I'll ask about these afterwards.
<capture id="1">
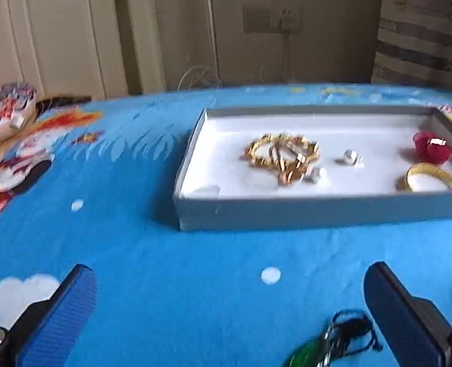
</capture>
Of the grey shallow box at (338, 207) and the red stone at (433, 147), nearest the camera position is the grey shallow box.
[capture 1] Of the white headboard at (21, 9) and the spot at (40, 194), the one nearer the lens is the spot at (40, 194).
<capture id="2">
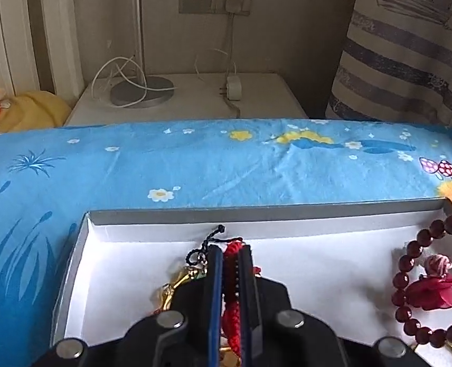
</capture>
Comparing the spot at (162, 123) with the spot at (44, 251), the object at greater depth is the spot at (162, 123).
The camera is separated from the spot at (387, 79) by 525 mm.
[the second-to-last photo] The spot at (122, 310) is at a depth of 192 mm.
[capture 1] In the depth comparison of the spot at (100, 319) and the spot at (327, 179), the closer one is the spot at (100, 319).
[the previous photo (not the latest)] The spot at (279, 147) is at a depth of 331 mm.
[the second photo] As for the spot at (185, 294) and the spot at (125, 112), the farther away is the spot at (125, 112).
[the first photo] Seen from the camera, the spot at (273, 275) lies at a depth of 206 mm.
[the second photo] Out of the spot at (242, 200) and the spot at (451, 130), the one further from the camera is the spot at (451, 130).
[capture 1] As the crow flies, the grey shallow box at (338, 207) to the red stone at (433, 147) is 145 mm.
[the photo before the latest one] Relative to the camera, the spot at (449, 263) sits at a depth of 190 mm.
